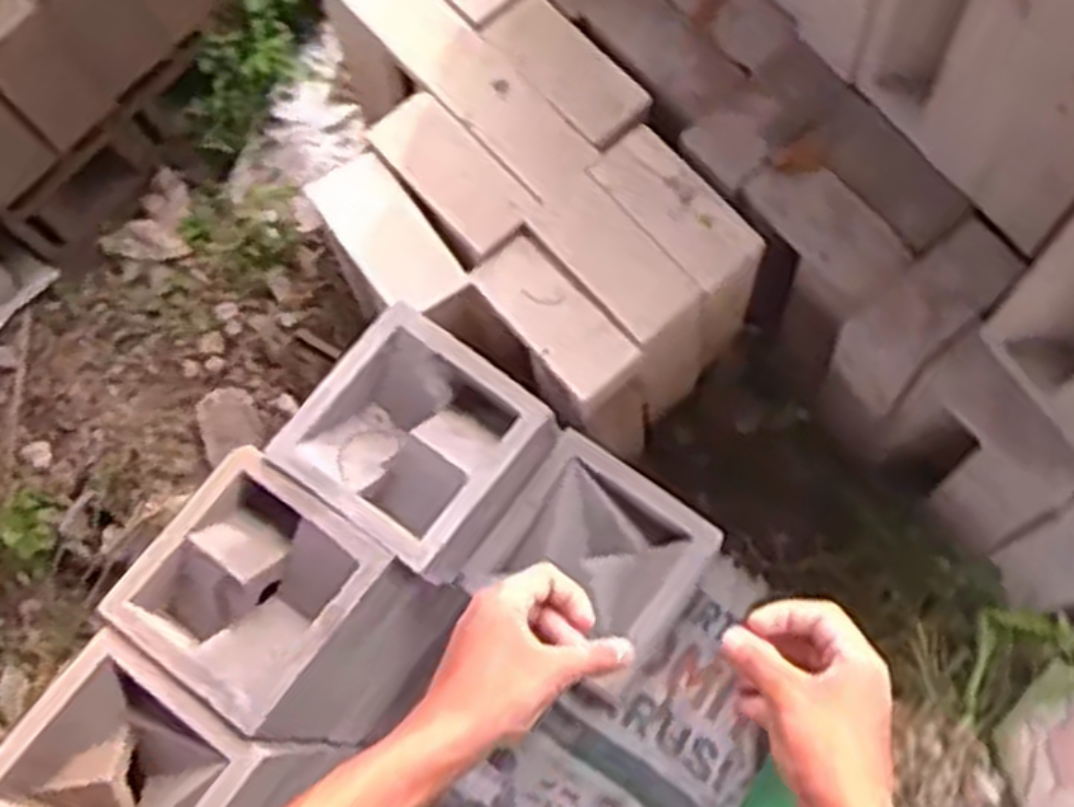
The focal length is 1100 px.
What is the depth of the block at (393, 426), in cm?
111.9
